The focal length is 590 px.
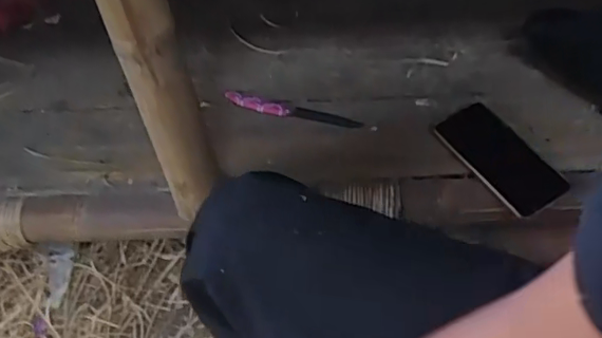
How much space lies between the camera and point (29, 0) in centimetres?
96.7

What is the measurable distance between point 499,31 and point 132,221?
557 millimetres

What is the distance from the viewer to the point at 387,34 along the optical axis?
86.5 centimetres

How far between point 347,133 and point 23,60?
1.722 feet

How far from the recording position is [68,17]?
93.2 cm

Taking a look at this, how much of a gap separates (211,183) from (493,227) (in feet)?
1.116

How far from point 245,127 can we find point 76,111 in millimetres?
250

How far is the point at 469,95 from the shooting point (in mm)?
782

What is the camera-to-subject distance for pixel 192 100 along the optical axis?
59.6cm

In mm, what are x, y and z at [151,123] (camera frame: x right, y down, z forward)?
(-148, -45, 584)

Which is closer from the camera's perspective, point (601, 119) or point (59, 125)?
point (601, 119)

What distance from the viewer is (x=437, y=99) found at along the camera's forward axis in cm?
79.0

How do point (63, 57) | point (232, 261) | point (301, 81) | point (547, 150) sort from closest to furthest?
point (232, 261) → point (547, 150) → point (301, 81) → point (63, 57)

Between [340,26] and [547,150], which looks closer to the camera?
[547,150]

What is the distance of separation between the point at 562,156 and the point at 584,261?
1.571 feet

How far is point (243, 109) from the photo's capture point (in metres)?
0.802

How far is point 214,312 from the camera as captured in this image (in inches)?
17.71

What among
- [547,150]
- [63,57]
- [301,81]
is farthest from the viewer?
[63,57]

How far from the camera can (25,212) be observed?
0.747 m

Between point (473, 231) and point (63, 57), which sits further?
point (63, 57)

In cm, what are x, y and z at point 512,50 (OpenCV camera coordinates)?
(29.2, -16.4, 81.5)

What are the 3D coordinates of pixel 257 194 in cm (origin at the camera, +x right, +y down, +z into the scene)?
(-3.3, 2.0, 44.7)

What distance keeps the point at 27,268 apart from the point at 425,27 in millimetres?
728
